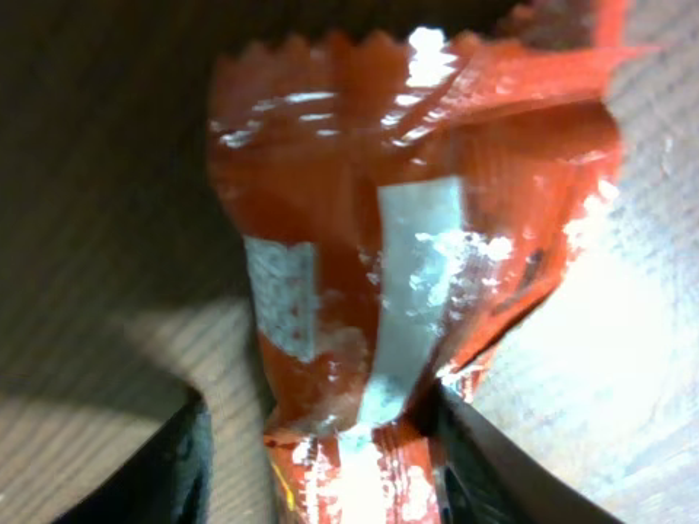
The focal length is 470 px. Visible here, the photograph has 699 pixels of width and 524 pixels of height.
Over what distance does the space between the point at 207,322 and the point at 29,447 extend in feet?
0.165

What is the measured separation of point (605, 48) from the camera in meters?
0.064

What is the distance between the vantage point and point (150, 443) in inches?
2.83

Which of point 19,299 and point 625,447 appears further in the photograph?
point 625,447

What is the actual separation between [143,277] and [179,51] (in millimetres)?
35

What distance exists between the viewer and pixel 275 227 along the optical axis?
0.203 ft

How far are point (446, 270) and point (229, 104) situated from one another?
0.037 m

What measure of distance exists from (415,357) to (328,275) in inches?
0.84

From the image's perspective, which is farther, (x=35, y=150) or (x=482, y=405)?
(x=482, y=405)

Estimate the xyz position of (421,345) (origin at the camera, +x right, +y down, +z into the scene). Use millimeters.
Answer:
(11, 13, 75)

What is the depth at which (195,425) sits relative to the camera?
0.082 metres

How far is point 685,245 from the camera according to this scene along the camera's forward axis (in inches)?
3.84

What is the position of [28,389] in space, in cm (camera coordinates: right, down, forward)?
(-5.9, 2.4, 8.2)

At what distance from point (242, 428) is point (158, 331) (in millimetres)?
34

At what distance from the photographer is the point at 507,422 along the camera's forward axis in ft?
0.408

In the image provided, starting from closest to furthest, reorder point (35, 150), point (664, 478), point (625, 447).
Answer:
point (35, 150), point (625, 447), point (664, 478)

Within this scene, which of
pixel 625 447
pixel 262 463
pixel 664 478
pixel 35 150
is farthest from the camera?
pixel 664 478

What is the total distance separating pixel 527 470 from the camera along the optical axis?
0.220ft

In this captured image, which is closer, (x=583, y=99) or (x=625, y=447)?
(x=583, y=99)

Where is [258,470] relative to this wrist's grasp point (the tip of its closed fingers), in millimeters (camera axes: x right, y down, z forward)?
(-13, 17, 19)

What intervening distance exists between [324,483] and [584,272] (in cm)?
6.6

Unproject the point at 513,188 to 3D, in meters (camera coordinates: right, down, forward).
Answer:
(0.022, -0.010, 0.065)

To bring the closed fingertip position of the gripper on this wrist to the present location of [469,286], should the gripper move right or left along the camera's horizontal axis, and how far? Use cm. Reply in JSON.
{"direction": "right", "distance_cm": 2.6}

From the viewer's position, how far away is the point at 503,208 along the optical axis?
6.6 cm

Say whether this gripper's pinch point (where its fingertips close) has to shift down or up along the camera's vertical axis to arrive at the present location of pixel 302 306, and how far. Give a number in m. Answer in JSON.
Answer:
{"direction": "up", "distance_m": 0.028}

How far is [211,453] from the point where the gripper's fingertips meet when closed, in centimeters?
2.5

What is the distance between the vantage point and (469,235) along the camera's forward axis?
0.067 metres
